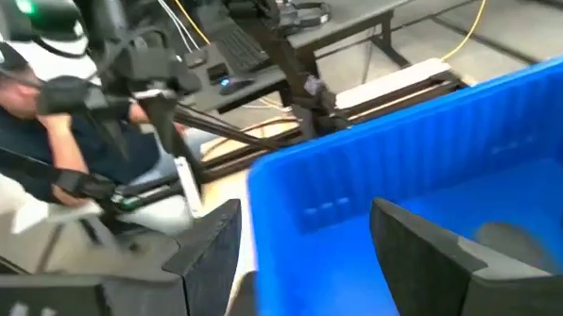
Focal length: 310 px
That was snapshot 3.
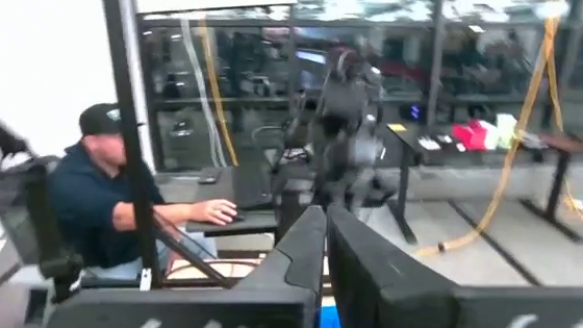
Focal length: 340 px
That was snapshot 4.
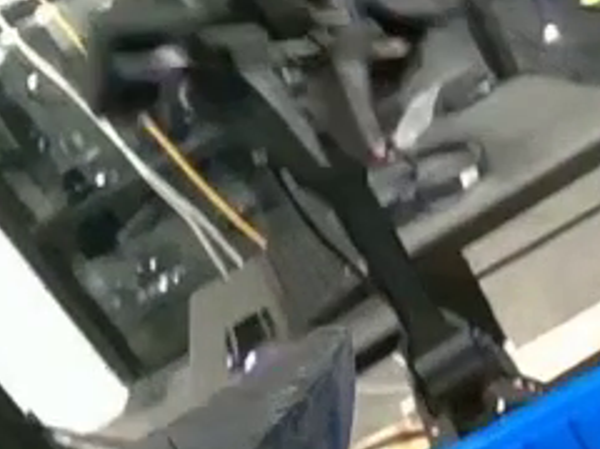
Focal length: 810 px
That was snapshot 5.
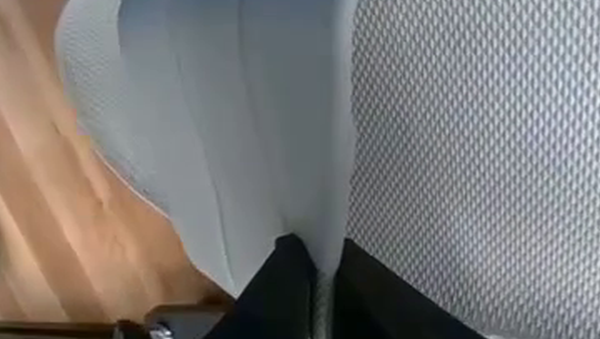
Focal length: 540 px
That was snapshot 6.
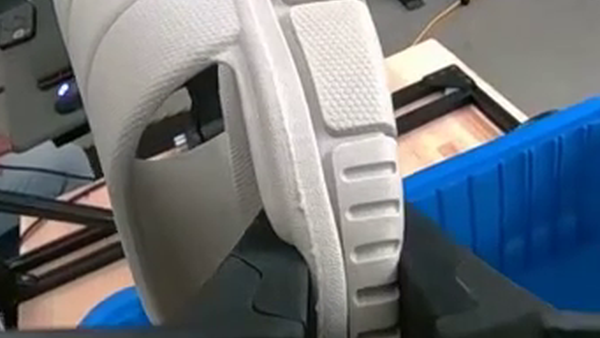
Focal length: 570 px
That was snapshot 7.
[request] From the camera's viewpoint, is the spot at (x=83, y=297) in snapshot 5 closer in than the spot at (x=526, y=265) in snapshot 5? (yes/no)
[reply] No.
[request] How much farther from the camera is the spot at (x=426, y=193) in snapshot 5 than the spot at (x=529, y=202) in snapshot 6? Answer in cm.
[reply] 101.4 centimeters.
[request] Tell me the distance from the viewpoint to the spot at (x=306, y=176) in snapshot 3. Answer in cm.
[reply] 51.7 centimeters.
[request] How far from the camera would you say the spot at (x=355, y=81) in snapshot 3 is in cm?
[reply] 262.4 centimeters.
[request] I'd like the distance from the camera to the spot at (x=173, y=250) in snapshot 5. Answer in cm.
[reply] 399.9 centimeters.
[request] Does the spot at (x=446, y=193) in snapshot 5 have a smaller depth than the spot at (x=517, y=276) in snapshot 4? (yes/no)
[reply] Yes.
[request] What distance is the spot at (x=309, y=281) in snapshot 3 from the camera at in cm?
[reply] 52.9 centimeters.
